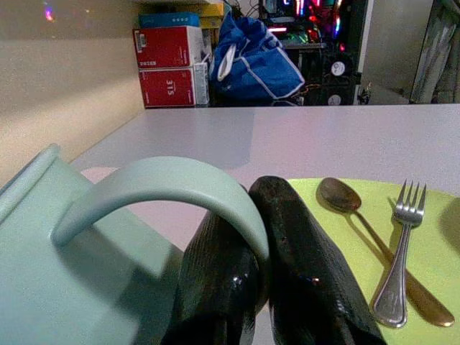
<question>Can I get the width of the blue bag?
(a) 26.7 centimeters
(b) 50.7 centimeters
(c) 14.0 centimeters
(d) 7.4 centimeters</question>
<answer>a</answer>
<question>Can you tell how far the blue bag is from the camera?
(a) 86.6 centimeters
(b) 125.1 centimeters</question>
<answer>a</answer>
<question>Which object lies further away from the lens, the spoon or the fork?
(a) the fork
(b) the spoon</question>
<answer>b</answer>
